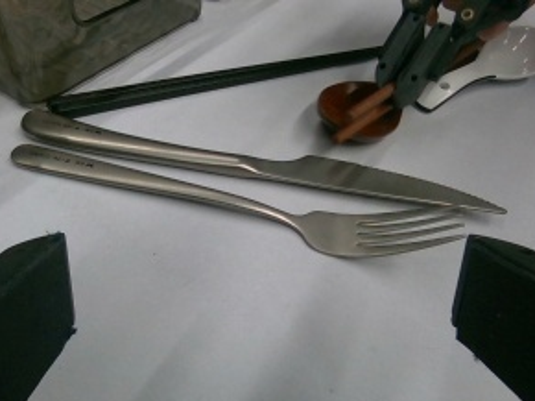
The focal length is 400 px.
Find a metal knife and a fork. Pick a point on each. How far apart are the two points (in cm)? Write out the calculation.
Metal knife: pixel (312, 170), depth ≈ 19.2 cm
Fork: pixel (342, 235), depth ≈ 17.4 cm
Offset across the image ≈ 3.2 cm
Depth offset = 19.2 - 17.4 = 1.8 cm
Total distance = √(offset across the image² + depth offset²) = √(3.2² + 1.8²) = 3.7 cm
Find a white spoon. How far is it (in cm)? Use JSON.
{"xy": [515, 56], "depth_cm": 27.4}
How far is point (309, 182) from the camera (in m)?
0.188
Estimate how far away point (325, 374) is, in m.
0.139
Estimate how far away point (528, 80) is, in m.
0.286
